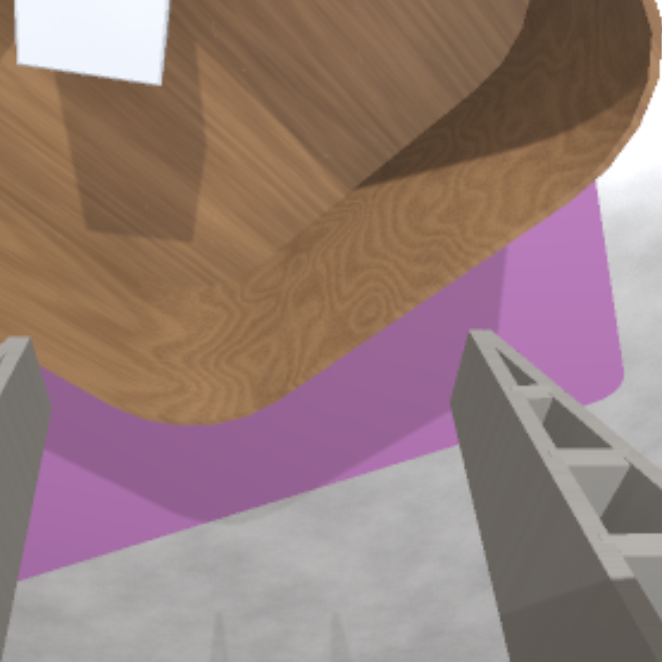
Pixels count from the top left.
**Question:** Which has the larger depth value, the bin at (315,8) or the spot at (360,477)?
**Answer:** the spot at (360,477)

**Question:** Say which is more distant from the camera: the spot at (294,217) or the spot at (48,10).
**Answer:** the spot at (294,217)

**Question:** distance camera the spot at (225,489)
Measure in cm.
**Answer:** roughly 41.0 centimeters

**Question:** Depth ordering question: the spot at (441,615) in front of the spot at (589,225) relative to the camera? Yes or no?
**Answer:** no

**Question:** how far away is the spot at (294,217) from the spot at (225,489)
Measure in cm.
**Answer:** roughly 20.1 centimeters

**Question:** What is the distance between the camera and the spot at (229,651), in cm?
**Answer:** roughly 56.6 centimeters

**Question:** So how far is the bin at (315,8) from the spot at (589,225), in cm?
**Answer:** roughly 15.9 centimeters

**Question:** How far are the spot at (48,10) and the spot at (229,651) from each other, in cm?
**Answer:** roughly 53.2 centimeters

